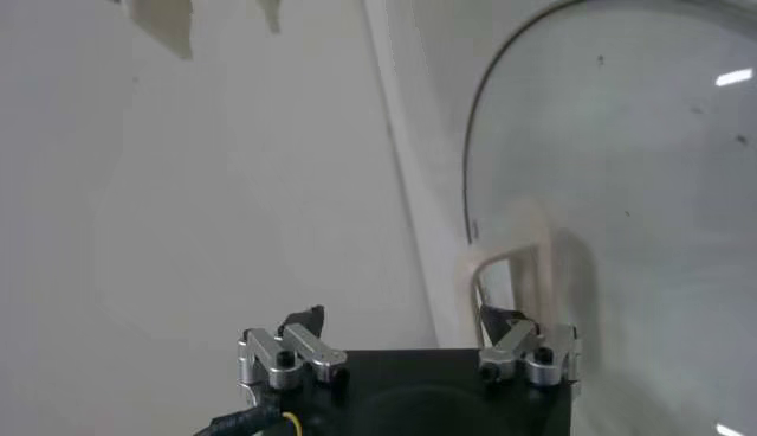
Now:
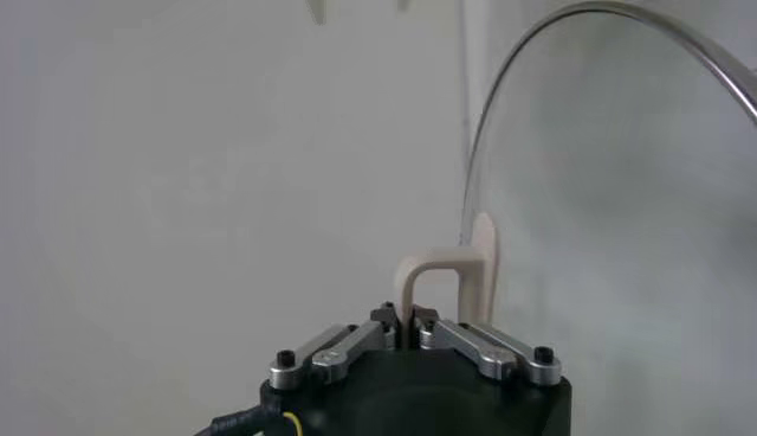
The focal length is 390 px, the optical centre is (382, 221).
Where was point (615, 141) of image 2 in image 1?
[508, 138]
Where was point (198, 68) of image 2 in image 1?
[95, 112]
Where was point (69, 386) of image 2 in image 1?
out of view
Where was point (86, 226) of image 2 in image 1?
out of view
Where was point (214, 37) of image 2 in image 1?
[108, 78]
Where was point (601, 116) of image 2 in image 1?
[492, 114]
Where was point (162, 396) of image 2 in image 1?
out of view
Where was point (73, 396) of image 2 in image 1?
out of view
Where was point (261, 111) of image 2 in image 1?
[174, 149]
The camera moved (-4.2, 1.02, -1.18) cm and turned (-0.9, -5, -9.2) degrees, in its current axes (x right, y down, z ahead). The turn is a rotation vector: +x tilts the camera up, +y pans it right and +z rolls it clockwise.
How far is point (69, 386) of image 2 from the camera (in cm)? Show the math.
Same point in image 1: out of view, so can't triangulate
Depth by eye: about 58.1 cm
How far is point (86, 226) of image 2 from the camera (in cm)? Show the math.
Same point in image 1: out of view, so can't triangulate
Depth by eye: about 55.0 cm
